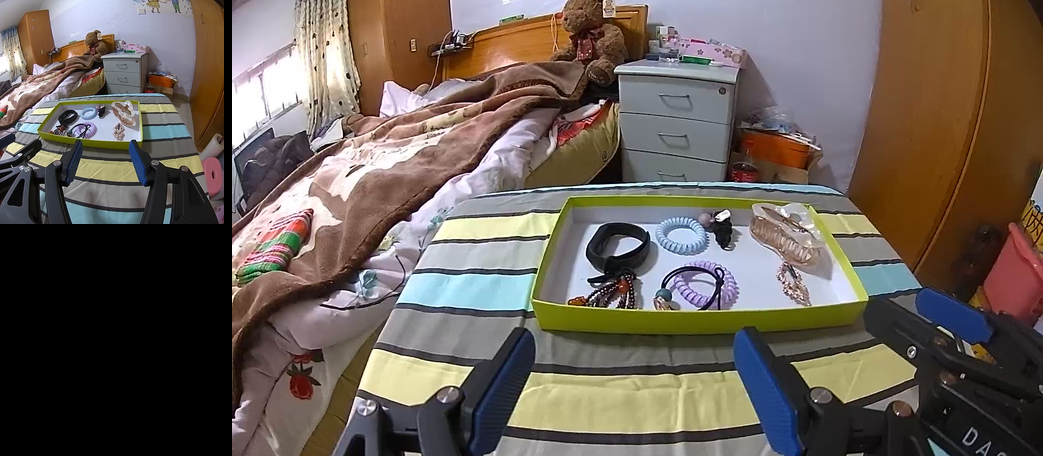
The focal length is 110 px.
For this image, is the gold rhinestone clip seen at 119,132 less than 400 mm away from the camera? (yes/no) Yes
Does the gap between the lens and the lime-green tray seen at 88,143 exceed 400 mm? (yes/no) No
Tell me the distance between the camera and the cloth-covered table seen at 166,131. Roughly 247 mm from the viewpoint.
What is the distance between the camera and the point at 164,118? About 285 mm.
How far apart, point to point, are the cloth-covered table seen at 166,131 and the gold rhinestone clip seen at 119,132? Roughly 124 mm.
